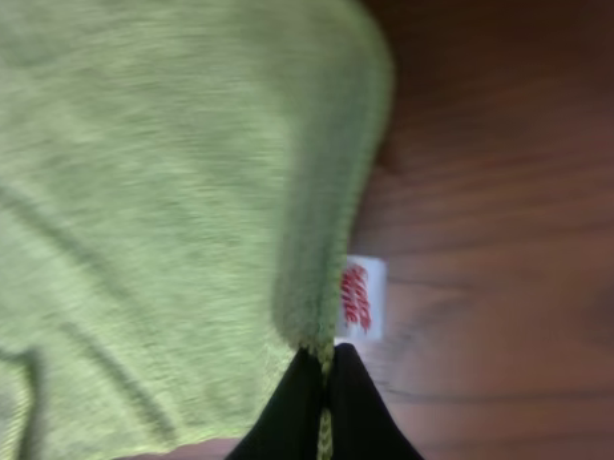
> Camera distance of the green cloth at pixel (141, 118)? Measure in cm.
The camera is 14.5 centimetres from the green cloth at pixel (141, 118).
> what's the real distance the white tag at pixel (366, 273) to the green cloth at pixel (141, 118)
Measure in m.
Straight line: 0.095 metres.
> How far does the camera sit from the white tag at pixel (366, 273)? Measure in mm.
Looks like 158 millimetres.
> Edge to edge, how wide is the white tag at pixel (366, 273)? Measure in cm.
That'd be about 1.7 centimetres.
